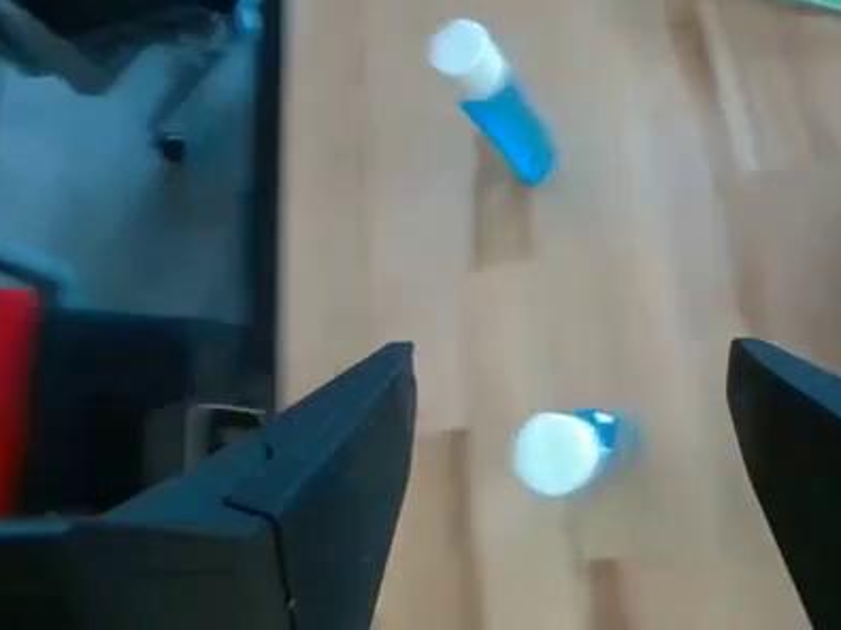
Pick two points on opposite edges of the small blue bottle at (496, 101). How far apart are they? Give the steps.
Real size ≈ 2.3 cm
Edge pixels: (471, 118), (519, 86)
Size in pixels = √((519 - 471)² + (118 - 86)²) = 58 px
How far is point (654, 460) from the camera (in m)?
0.271
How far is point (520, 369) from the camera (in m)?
0.299
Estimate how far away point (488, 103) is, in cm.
26.5
